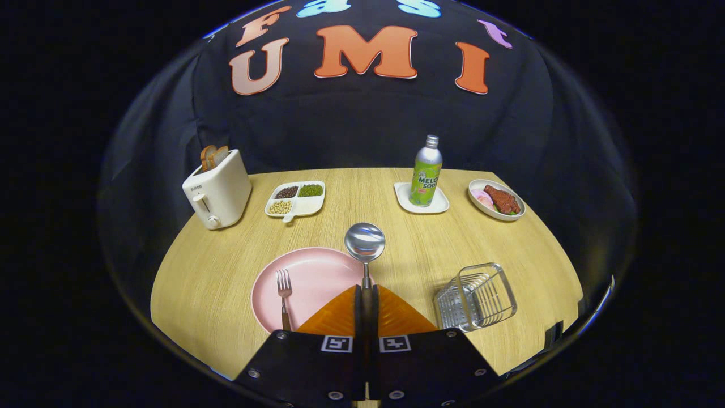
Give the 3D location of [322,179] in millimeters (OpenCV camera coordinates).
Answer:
(-142, -115, 565)

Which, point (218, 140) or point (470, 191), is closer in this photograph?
point (470, 191)

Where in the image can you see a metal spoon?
(365, 243)

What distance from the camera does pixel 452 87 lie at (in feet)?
1.52

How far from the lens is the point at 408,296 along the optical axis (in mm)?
262

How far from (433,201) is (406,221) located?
112 mm

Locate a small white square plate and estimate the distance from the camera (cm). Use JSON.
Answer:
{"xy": [422, 207], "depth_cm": 44.4}

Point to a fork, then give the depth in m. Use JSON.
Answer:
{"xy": [284, 293], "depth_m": 0.252}

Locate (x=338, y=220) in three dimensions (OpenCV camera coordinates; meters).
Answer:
(-0.065, 0.023, 0.412)

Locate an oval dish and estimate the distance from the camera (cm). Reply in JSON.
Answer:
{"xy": [497, 199], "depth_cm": 43.7}

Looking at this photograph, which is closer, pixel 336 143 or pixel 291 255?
pixel 291 255

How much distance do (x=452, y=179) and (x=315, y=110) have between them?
55.3cm

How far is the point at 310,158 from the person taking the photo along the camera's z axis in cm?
68.6

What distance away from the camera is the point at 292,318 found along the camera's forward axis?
8.62 inches

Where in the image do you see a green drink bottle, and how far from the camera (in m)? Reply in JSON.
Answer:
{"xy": [426, 173], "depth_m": 0.376}

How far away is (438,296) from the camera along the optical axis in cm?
24.5

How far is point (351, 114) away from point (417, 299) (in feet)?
2.10

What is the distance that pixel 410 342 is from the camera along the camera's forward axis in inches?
2.38

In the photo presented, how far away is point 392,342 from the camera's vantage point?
2.42 inches

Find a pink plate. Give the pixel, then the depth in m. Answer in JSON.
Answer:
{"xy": [318, 272], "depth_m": 0.295}

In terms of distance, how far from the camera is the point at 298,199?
451 mm

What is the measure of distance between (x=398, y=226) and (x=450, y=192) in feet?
0.76

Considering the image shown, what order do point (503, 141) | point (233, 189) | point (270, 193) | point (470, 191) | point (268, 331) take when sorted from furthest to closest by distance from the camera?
point (503, 141), point (270, 193), point (470, 191), point (233, 189), point (268, 331)
